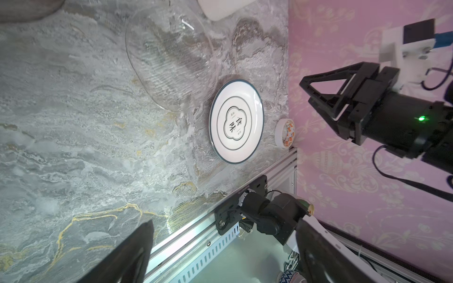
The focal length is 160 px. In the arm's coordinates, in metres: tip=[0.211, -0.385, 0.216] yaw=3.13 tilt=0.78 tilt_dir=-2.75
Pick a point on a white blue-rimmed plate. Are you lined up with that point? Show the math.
White blue-rimmed plate: pixel (236, 116)
Spot straight below the gripper: (132, 154)
Gap right in the image: about 0.223 m
Gap up in the image: about 0.046 m
Image right, in the arm's axes = (cos(yaw), sin(yaw)) = (cos(3.13), sin(3.13)) = (-1.000, 0.012)
Image up, in the arm's axes = (-sin(yaw), cos(yaw)) = (-0.012, -1.000)
Move = gap right * image right + gap up * image up = 0.223 * (-1.000, 0.012) + 0.046 * (-0.012, -1.000) = (-0.224, -0.043) m
Target = tip + move = (0.211, -0.385) + (-0.224, -0.043) = (-0.013, -0.428) m
Length of the move = sqrt((-0.224)^2 + (-0.043)^2) = 0.228 m
Lined up (within 0.02 m)? 0.228 >= 0.02, so no
